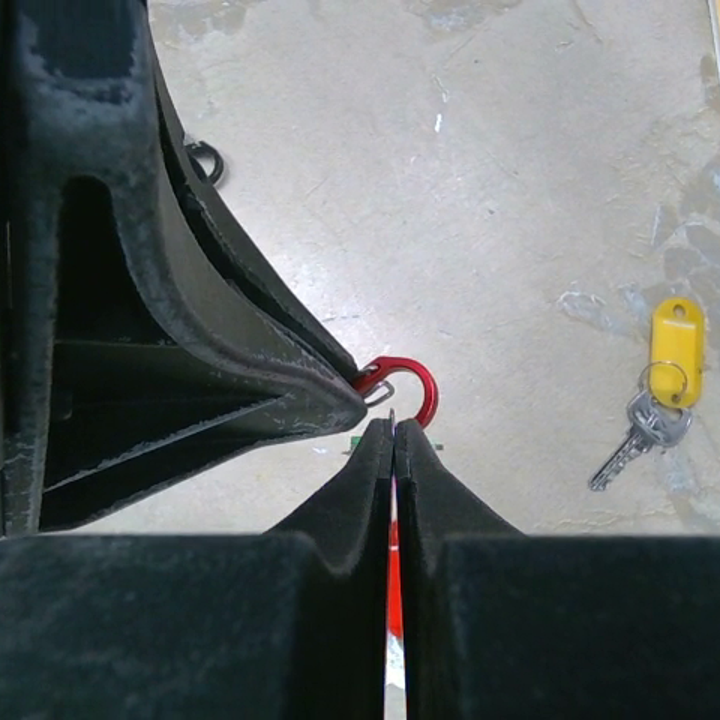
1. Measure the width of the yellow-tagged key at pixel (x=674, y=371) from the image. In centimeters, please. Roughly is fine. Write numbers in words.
two centimetres
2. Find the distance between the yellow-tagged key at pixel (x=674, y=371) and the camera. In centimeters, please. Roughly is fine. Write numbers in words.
twenty-five centimetres
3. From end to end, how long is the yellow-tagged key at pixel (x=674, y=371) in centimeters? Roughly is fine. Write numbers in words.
five centimetres
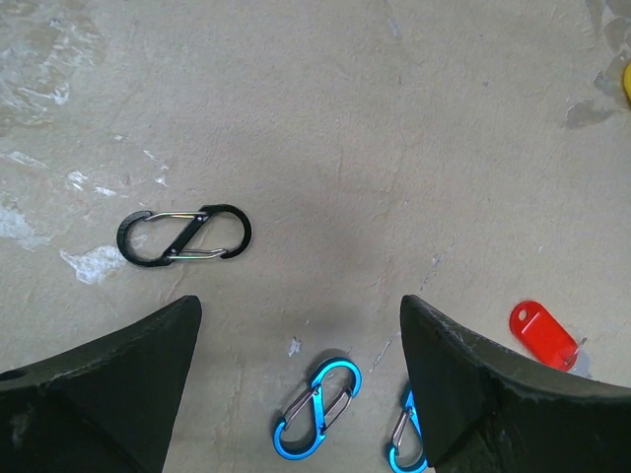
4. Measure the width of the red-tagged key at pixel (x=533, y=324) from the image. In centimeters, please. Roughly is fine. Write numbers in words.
two centimetres
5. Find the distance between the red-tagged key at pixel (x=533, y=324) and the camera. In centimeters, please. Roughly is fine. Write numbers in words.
twenty centimetres
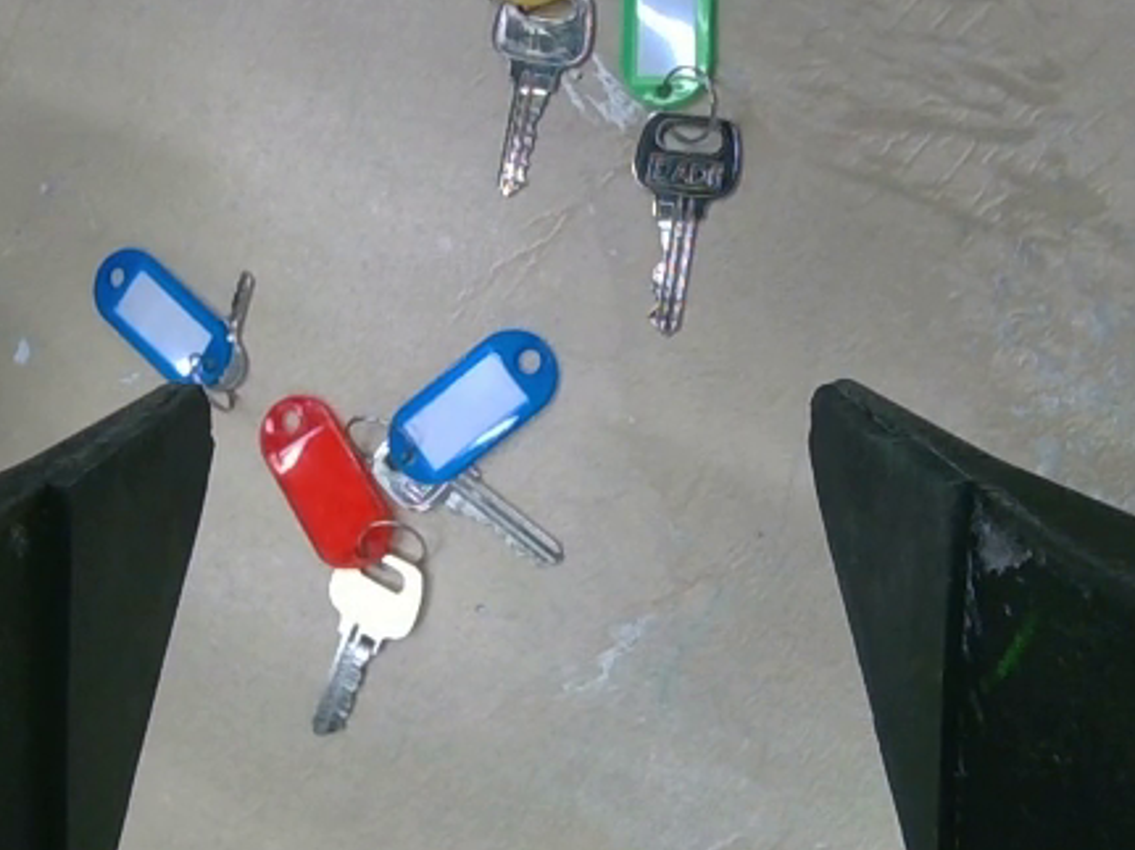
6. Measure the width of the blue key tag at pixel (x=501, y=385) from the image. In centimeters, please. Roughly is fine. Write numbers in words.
two centimetres
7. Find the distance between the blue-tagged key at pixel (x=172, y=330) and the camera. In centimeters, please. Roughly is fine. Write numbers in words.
twenty-eight centimetres
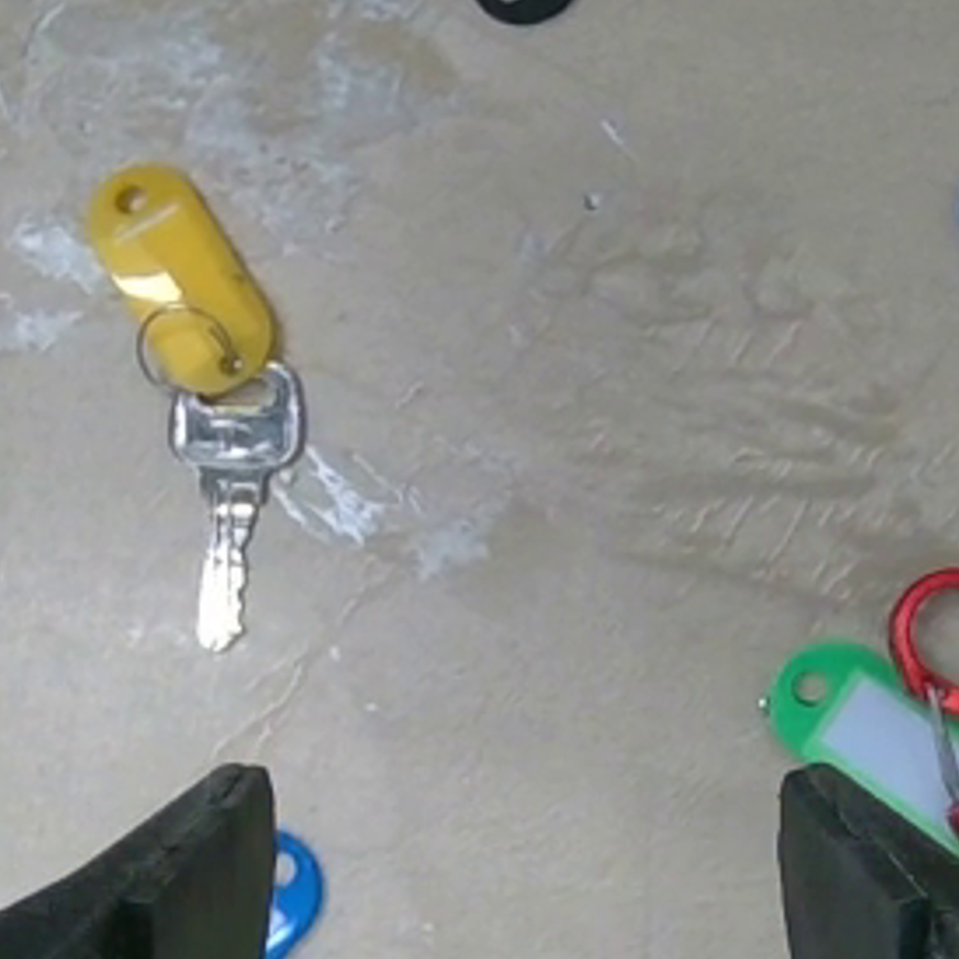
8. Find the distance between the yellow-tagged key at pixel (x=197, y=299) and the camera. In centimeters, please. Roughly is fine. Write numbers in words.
twenty-five centimetres
